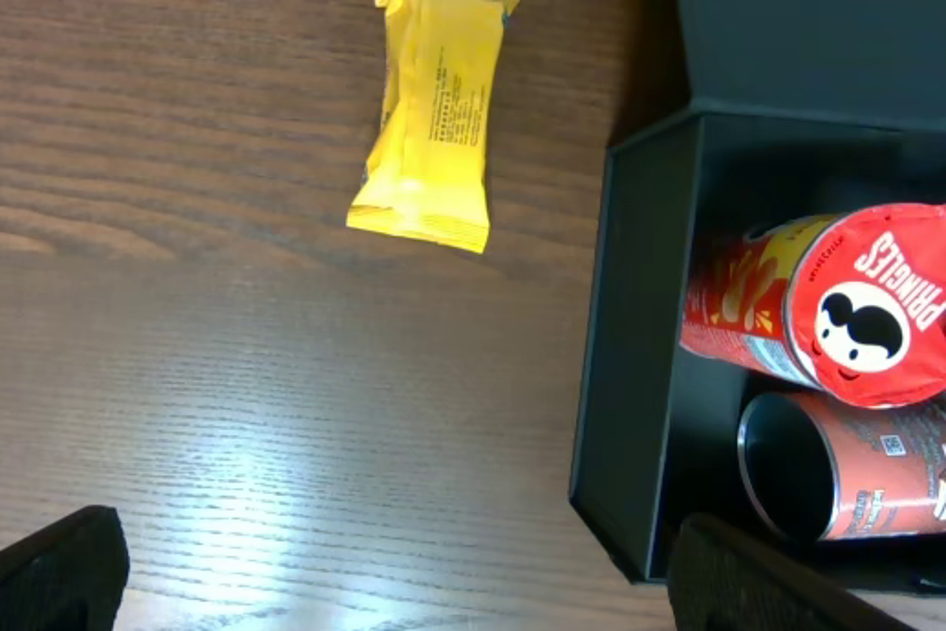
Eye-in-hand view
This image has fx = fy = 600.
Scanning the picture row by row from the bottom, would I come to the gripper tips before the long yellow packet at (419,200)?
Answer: Yes
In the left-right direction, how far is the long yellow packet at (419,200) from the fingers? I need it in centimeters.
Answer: Right by 1.2 centimeters
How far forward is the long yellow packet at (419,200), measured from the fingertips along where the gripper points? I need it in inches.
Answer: 7.7 inches
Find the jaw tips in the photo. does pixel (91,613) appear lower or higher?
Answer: Lower
